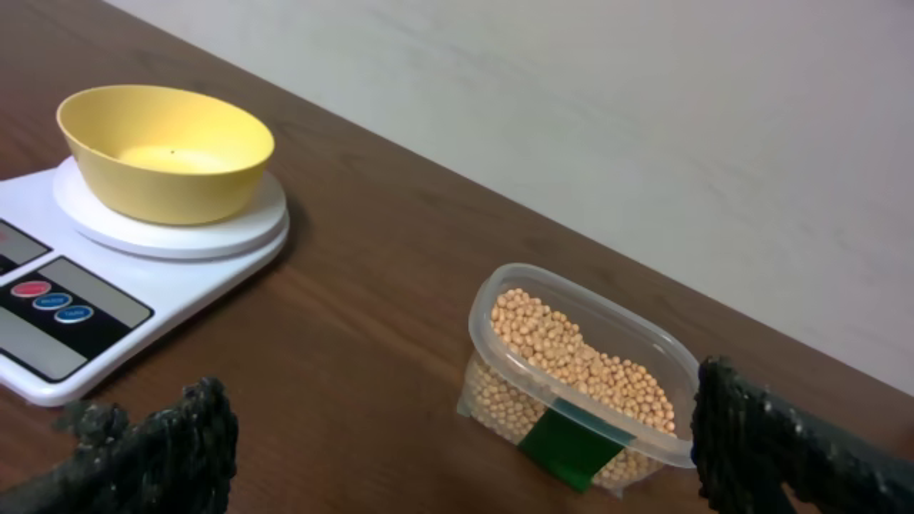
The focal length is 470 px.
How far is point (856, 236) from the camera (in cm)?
51.7
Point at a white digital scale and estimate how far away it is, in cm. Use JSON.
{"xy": [109, 276], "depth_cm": 26.2}
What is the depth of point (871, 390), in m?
0.534
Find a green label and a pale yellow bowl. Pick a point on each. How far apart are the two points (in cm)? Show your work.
Green label: at (573, 451), depth ≈ 26.6 cm
Pale yellow bowl: at (173, 150), depth ≈ 34.1 cm
Offset in the image plane ≈ 33.6 cm
Depth offset = 34.1 − 26.6 = 7.5 cm
Distance = √(offset in the image plane² + depth offset²) = √(33.6² + 7.5²) = 34.4 cm
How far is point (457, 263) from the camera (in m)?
0.444
